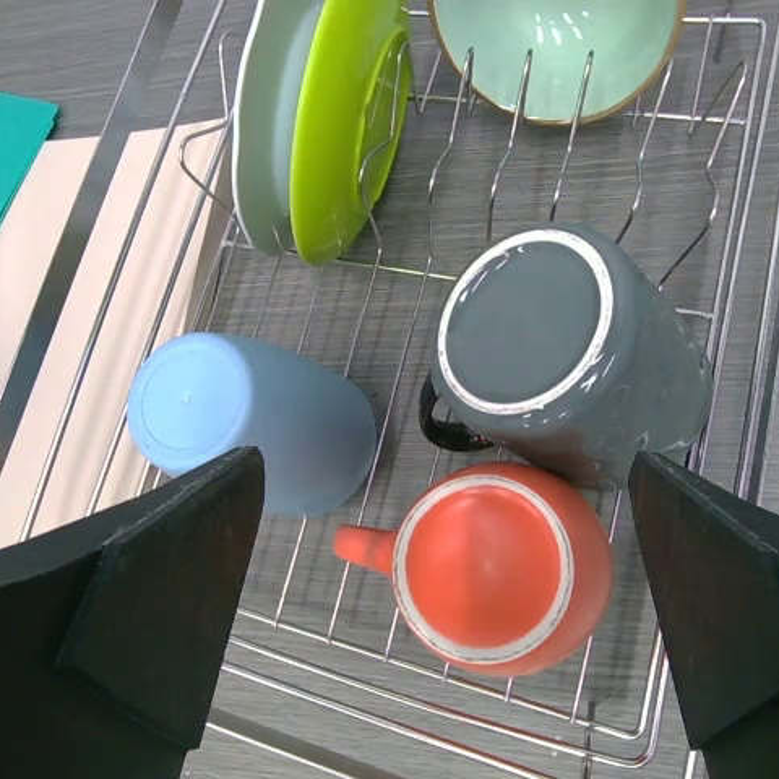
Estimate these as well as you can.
(1) Is it false that the blue cup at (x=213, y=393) sits left of the photo's centre?
Solution: No
(2) If you push the dark mug at (x=570, y=365) toward the centre of the photo, on which side of it are you, left or right?
Solution: Right
(3) To centre the blue cup in the photo, should the blue cup be slid right or left, as seen from the camera?
Solution: Right
